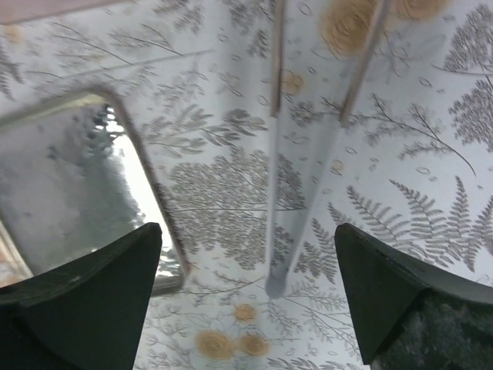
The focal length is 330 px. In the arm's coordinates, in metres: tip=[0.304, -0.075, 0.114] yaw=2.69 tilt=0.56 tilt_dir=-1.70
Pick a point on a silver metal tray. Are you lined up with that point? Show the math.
Silver metal tray: pixel (48, 169)
Going straight down, the gripper lands at: (277, 164)
Offset right in the picture ≈ -0.198 m
Offset up in the picture ≈ -0.013 m
Picture right, in the arm's axes = (cos(yaw), sin(yaw)) = (cos(2.69), sin(2.69)) = (-0.900, 0.436)
Picture up, in the arm's axes = (-sin(yaw), cos(yaw)) = (-0.436, -0.900)
Move = offset right × picture right + offset up × picture up = -0.198 × (-0.900, 0.436) + (-0.013) × (-0.436, -0.900) = (0.184, -0.075) m
Goal = tip + move = (0.304, -0.075) + (0.184, -0.075) = (0.488, -0.150) m
Length of the move = √(0.184² + (-0.075)²) = 0.199 m
Lined up (within 0.02 m)? 0.199 ≥ 0.02, so no
